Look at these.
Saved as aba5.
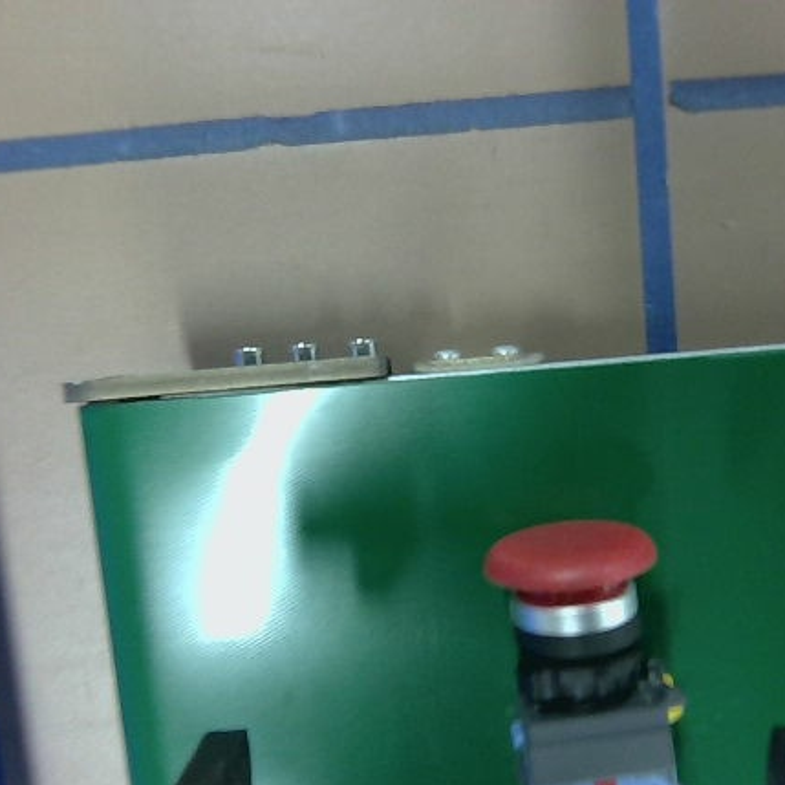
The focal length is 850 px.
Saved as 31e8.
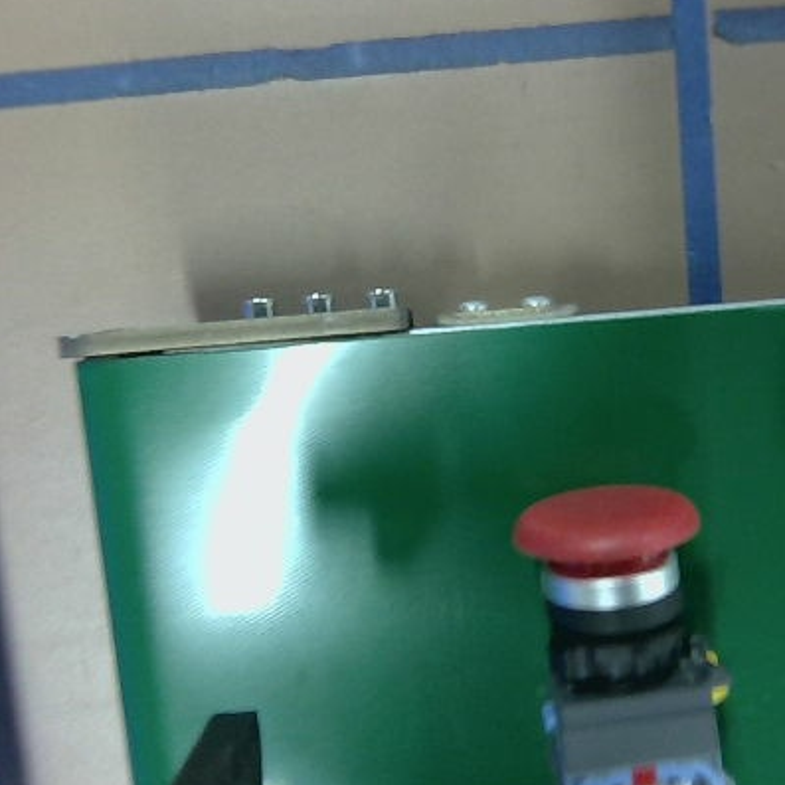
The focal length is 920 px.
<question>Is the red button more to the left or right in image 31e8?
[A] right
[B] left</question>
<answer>[A]</answer>
